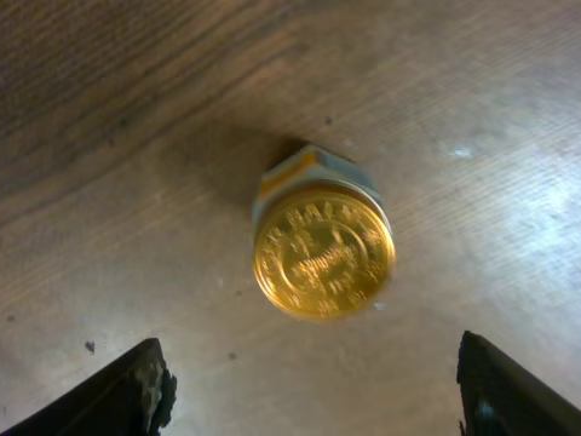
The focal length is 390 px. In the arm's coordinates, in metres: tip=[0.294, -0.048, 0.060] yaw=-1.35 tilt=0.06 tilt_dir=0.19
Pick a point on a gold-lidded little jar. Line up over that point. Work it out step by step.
Gold-lidded little jar: pixel (322, 231)
Where the gripper would land: (296, 314)
Offset right in the picture ≈ 0.007 m
Offset up in the picture ≈ 0.025 m
Picture right, in the arm's axes = (cos(yaw), sin(yaw)) = (cos(-1.35), sin(-1.35)) = (0.219, -0.976)
Picture up, in the arm's axes = (-sin(yaw), cos(yaw)) = (0.976, 0.219)
Move = offset right * picture right + offset up * picture up = 0.007 * (0.219, -0.976) + 0.025 * (0.976, 0.219) = (0.026, -0.001) m
Goal = tip + move = (0.294, -0.048) + (0.026, -0.001) = (0.320, -0.049) m
Distance to move = sqrt(0.026^2 + (-0.001)^2) = 0.026 m
Lined up to begin with (within 0.02 m)? 0.026 >= 0.02, so no
